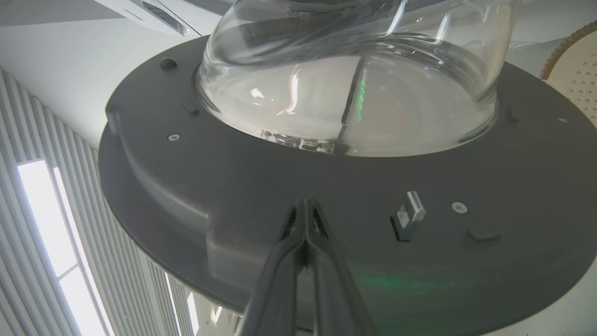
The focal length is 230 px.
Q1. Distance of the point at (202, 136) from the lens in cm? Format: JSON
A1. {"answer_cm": 15.8}

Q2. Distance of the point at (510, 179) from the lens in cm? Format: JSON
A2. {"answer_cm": 13.5}

